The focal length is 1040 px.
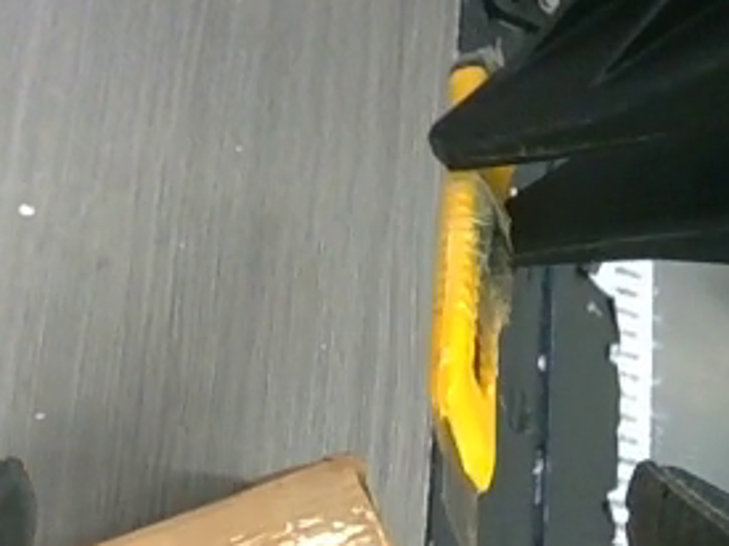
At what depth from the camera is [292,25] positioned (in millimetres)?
490

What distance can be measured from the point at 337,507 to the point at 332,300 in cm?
14.3

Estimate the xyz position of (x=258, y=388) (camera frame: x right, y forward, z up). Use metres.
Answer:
(-0.045, 0.434, -0.049)

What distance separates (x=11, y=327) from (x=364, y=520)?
0.516 feet

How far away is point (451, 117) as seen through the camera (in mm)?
231

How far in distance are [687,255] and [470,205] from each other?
0.155ft

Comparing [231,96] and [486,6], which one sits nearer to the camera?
[231,96]

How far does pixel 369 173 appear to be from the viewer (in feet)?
1.60

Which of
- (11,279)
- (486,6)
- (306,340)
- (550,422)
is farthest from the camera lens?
(486,6)

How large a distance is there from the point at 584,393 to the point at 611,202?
300 millimetres

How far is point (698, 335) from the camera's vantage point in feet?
1.84

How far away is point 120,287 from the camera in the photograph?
41.7cm

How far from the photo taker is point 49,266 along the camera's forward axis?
0.41 meters

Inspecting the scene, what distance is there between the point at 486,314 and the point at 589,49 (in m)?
0.06

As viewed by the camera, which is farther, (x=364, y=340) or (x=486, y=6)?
(x=486, y=6)

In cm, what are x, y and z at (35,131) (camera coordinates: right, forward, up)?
(-13.1, 41.7, 5.6)

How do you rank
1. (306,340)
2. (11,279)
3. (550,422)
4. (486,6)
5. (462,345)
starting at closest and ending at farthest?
(462,345), (11,279), (306,340), (550,422), (486,6)

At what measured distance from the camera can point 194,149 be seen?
44.9 cm

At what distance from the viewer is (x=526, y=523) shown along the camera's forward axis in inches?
18.87

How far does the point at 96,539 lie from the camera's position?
1.265 ft

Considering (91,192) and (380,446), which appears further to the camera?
(380,446)

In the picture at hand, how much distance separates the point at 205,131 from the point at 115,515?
0.550 feet

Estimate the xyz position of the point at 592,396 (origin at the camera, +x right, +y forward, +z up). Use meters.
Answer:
(0.113, 0.515, -0.062)
